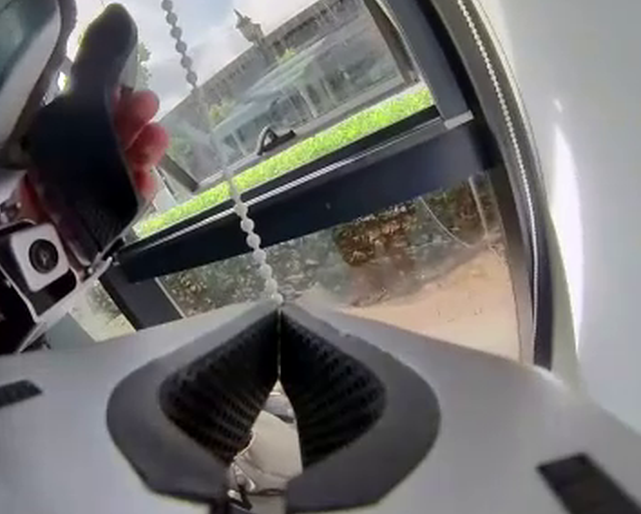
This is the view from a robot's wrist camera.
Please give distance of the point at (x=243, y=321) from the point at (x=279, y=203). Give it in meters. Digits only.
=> 0.324
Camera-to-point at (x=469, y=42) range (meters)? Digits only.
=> 0.203
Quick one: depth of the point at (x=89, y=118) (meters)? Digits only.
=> 0.087
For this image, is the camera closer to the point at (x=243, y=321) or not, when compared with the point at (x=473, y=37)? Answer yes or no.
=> yes
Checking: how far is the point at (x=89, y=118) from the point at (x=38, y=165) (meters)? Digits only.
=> 0.040
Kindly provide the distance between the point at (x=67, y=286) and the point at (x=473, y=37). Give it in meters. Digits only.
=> 0.383
